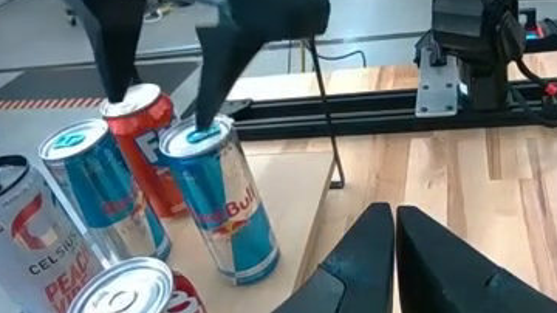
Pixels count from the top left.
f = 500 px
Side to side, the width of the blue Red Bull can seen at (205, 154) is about 5.1 centimeters.
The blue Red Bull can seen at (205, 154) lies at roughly 33.9 centimeters from the camera.
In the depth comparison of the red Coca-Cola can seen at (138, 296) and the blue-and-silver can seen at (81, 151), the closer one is the red Coca-Cola can.
